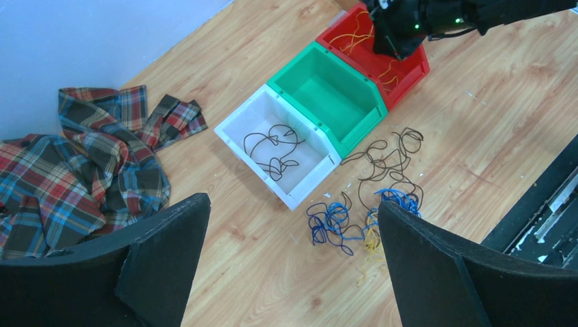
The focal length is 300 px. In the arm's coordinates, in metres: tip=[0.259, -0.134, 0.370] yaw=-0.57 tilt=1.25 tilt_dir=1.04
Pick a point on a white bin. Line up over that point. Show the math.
White bin: pixel (266, 112)
Where the gripper would land: (320, 257)
Offset right in the image ≈ -0.096 m
Offset up in the image ≈ 0.255 m
Image right, in the arm's axes = (cos(yaw), sin(yaw)) = (cos(-0.57), sin(-0.57)) = (0.842, -0.540)
Image up, in the arm's axes = (-sin(yaw), cos(yaw)) = (0.540, 0.842)
Move = offset right · image right + offset up · image up = -0.096 · (0.842, -0.540) + 0.255 · (0.540, 0.842) = (0.057, 0.267) m
Goal = tip + move = (0.259, -0.134) + (0.057, 0.267) = (0.316, 0.133) m
Length of the move = √(0.057² + 0.267²) = 0.273 m
Already lined up (within 0.02 m)? 0.273 ≥ 0.02, so no
